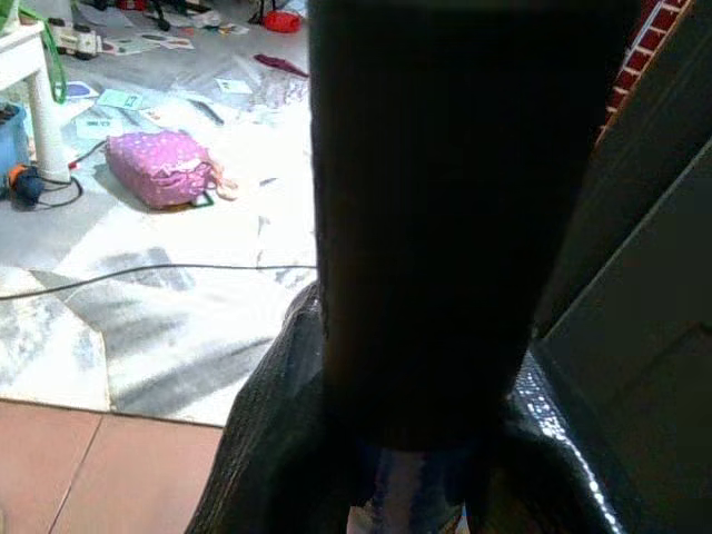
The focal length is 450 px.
Judging by eye, the spot at pixel (x=53, y=329) is 36.2 in from the camera.
Out of the spot at pixel (x=228, y=190) and the spot at pixel (x=184, y=257), the one further from the camera is the spot at pixel (x=228, y=190).
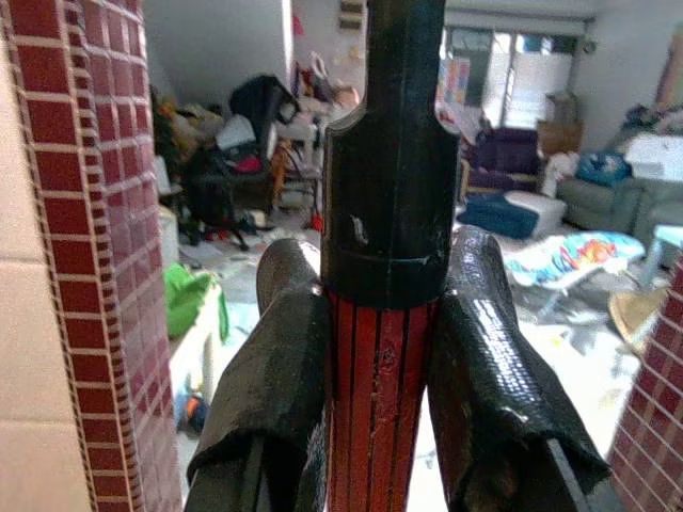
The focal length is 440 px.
Judging by eye, the spot at pixel (x=514, y=353) is 2.4 in from the camera.
Out of the spot at pixel (x=343, y=467) and the spot at pixel (x=34, y=94), the one further from the camera is the spot at pixel (x=34, y=94).
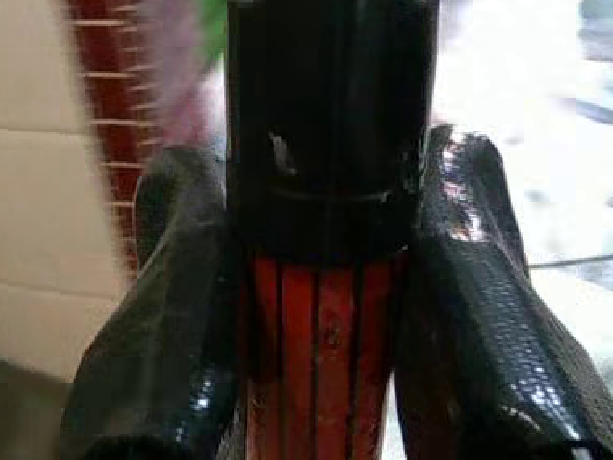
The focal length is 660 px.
Judging by eye, the spot at pixel (x=0, y=31) is 22.8 in from the camera.
Out of the spot at pixel (x=599, y=270) and the spot at pixel (x=458, y=134), the one further from the camera is the spot at pixel (x=599, y=270).
